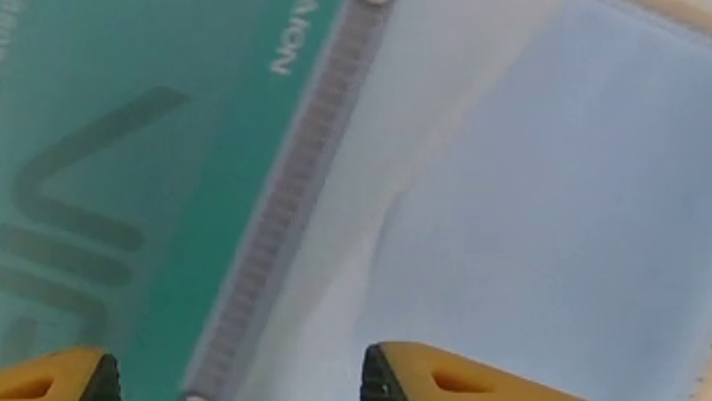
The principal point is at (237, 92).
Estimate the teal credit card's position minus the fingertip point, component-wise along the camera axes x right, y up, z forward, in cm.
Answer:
(-1.7, 4.6, 2.5)
